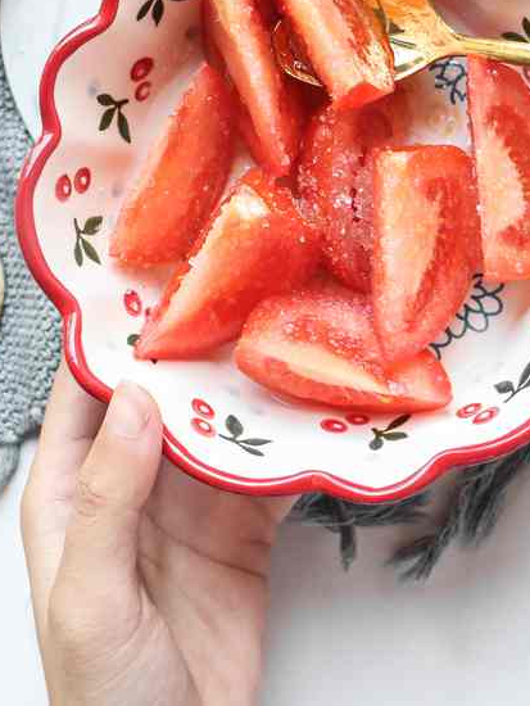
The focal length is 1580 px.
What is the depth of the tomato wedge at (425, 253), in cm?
43.4
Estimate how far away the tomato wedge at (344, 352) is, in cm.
43.3
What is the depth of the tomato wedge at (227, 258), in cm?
43.3
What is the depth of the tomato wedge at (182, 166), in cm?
44.5
